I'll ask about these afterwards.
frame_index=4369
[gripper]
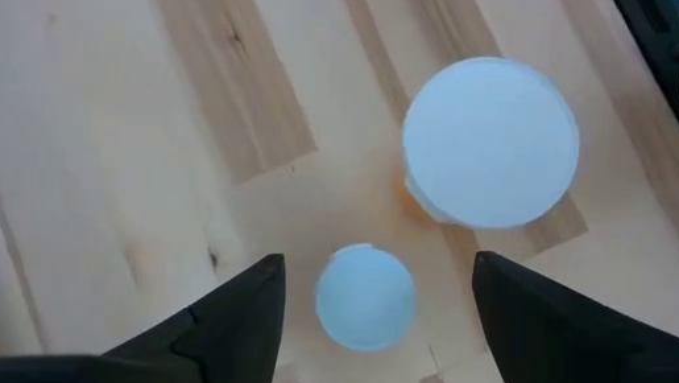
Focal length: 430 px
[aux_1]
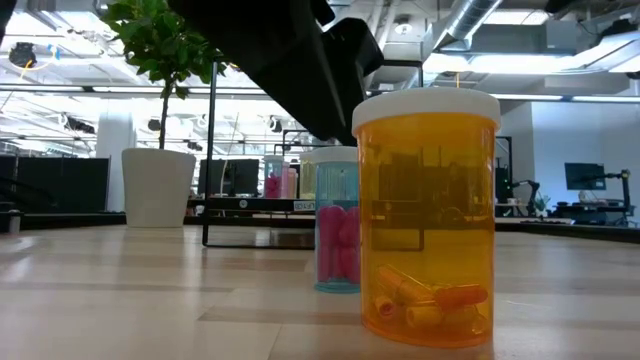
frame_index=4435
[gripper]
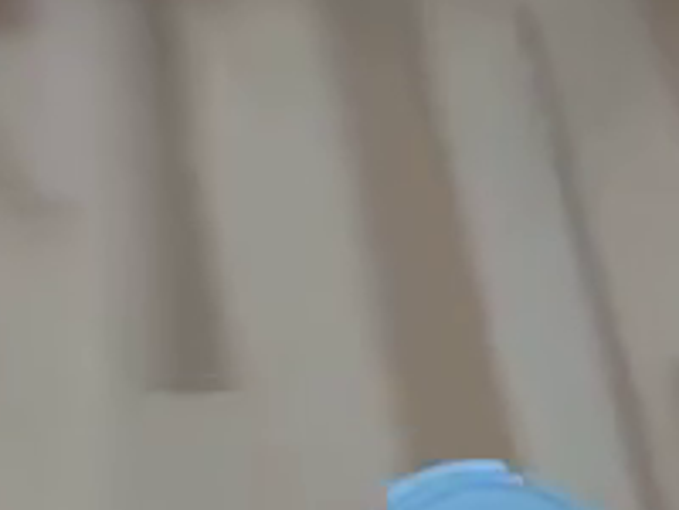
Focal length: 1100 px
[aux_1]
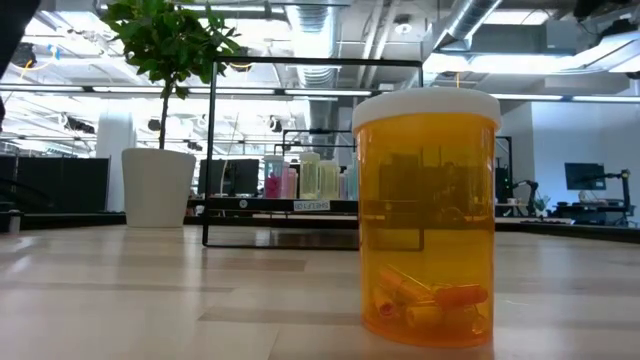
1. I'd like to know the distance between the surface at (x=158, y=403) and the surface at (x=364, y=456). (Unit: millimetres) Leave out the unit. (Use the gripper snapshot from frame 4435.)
71
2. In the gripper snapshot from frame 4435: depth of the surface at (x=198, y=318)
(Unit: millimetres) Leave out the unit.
380
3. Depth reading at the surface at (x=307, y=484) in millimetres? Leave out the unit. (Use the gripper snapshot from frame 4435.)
352
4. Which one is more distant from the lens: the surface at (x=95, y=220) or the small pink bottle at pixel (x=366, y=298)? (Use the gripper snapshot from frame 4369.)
surface at (x=95, y=220)
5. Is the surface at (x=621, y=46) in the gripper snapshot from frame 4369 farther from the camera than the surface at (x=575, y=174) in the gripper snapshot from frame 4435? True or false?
false
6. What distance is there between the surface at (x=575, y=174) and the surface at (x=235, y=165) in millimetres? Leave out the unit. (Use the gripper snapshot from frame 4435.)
125
